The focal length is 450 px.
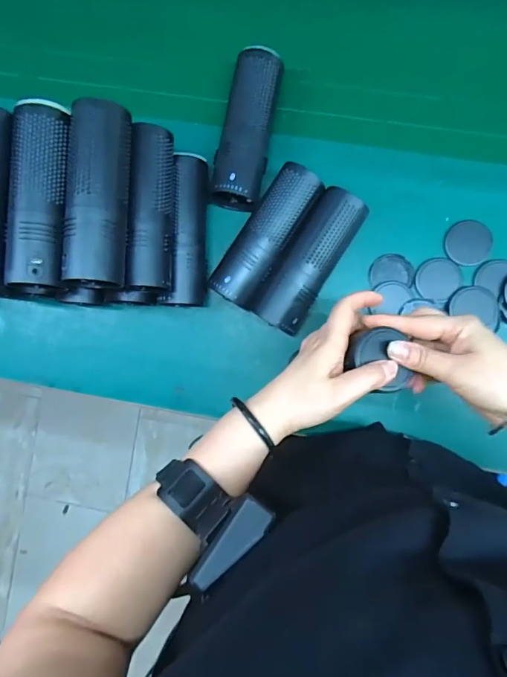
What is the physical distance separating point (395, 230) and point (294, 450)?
0.937 feet

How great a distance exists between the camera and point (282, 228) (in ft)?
1.568

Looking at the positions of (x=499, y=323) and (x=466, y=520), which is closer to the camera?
(x=466, y=520)

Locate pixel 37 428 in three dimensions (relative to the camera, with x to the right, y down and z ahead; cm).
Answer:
(-63.4, 26.5, 130.9)

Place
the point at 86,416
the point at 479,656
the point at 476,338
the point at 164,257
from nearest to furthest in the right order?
the point at 479,656 → the point at 476,338 → the point at 164,257 → the point at 86,416

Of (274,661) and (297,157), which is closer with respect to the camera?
(274,661)

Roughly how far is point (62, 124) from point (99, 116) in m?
0.040

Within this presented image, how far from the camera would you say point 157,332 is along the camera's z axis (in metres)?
0.537

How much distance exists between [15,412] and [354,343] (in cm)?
125.0

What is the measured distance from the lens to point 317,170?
52.9cm

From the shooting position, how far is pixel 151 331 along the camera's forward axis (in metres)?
0.537

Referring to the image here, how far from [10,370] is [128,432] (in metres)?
0.775

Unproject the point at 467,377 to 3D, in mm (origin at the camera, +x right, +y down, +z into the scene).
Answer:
(160, 29, 333)

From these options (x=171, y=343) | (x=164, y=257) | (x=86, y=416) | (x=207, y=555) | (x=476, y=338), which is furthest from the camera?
(x=86, y=416)

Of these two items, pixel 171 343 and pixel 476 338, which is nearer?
pixel 476 338

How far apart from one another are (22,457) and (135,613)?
1.197m

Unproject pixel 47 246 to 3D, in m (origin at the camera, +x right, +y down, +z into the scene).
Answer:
(-0.187, -0.084, 0.406)

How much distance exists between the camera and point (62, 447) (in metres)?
1.304

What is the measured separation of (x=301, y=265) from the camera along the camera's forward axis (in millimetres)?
477

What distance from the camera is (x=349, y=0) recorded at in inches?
40.04

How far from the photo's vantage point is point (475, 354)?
33.6cm

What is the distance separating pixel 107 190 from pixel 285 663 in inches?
14.92

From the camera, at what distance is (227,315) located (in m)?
0.533
